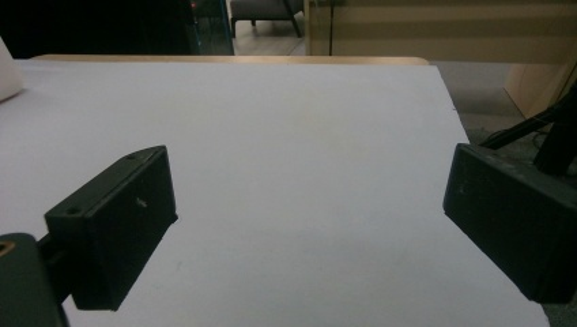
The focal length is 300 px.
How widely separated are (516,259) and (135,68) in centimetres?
52.6

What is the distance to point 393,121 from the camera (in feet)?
0.878

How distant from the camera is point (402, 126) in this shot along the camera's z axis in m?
0.261

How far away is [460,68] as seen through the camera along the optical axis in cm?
195.1

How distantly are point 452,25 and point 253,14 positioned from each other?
216.2cm

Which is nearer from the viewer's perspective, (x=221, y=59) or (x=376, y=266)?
(x=376, y=266)

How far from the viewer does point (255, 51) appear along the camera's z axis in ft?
8.498

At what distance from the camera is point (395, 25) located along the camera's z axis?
1.171m

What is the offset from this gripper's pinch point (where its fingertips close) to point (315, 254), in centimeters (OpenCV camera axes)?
(0.6, 4.3, 5.1)

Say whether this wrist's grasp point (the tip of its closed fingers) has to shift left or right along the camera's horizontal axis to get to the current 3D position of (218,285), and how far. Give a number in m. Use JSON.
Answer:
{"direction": "left", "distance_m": 0.045}

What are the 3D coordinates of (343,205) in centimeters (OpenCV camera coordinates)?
(3.6, 2.7, 19.0)

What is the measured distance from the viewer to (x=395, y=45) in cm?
121.3

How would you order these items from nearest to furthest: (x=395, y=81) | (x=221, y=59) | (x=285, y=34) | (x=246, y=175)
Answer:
1. (x=246, y=175)
2. (x=395, y=81)
3. (x=221, y=59)
4. (x=285, y=34)

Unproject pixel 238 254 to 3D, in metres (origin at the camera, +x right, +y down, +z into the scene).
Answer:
(-0.028, 0.051, 0.167)

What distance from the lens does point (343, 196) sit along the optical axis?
0.644 ft

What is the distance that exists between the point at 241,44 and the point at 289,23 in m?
0.783

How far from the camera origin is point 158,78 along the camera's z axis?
0.423 meters

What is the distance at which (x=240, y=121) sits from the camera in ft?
0.962

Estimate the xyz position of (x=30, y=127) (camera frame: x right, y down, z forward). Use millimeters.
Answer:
(-280, -39, 319)

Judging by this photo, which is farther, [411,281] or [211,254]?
[211,254]

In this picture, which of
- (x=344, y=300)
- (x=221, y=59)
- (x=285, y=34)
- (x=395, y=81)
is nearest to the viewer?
(x=344, y=300)

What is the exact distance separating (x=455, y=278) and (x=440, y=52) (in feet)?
4.210

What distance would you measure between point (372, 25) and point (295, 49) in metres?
1.383

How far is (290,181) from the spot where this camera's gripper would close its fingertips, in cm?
10.0

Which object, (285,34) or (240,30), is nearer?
(285,34)

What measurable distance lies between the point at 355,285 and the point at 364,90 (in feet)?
0.780

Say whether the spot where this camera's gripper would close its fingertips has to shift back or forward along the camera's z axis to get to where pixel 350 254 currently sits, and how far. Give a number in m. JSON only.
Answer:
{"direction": "forward", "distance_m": 0.049}
